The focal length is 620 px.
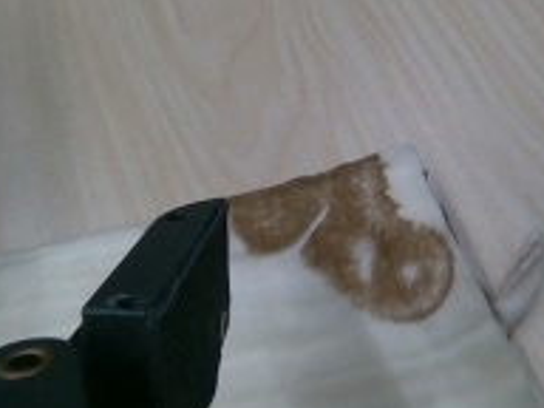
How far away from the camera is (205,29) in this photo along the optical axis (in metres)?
0.21

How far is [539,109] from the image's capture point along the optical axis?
17.2 centimetres

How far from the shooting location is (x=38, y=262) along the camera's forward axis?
0.556 feet

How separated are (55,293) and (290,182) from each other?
0.220ft

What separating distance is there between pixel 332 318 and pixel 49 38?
0.14 metres

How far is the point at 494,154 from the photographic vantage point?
0.545ft

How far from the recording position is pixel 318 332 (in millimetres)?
148

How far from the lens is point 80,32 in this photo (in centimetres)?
21.5

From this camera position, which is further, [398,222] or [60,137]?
[60,137]

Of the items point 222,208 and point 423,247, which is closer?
point 222,208

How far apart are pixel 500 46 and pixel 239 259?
104 mm

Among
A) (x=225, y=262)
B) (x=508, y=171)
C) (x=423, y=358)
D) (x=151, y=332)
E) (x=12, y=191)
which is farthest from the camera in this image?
(x=12, y=191)

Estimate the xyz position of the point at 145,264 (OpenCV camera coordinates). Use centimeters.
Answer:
(-1.5, 0.7, 7.7)

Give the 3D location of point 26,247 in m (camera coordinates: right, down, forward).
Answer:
(-0.065, 0.012, 0.173)

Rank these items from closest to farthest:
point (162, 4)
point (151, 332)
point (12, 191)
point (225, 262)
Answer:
point (151, 332)
point (225, 262)
point (12, 191)
point (162, 4)

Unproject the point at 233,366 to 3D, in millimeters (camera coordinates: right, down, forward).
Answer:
(-9, 38, 147)

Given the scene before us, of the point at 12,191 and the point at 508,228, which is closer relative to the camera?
the point at 508,228

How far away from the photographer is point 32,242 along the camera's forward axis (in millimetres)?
173

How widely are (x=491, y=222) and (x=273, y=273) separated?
0.06 metres

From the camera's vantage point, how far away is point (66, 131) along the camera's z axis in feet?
0.63

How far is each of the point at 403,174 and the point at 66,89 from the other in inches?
4.33

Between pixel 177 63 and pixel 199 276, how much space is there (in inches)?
5.22

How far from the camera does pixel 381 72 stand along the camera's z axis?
0.613 feet
